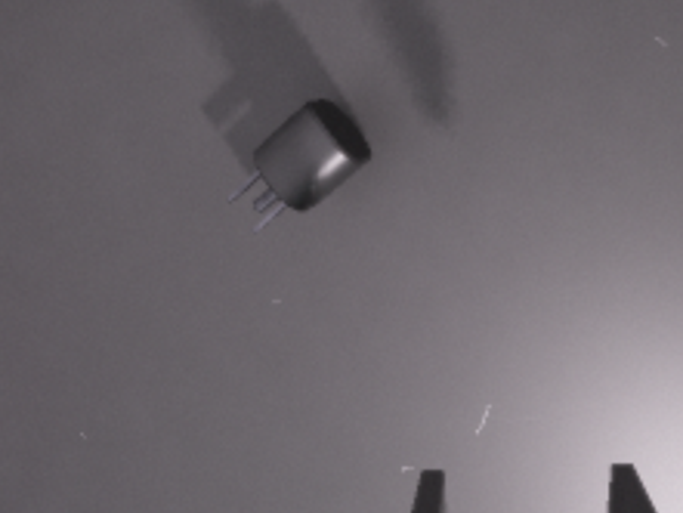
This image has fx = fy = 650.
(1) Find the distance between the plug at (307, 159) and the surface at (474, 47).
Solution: 6.5 centimetres
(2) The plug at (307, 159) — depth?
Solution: 18.6 centimetres
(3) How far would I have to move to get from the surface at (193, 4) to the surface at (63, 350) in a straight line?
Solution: 15.6 centimetres
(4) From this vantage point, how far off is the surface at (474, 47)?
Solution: 19.7 centimetres
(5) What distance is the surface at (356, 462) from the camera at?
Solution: 24.7 centimetres
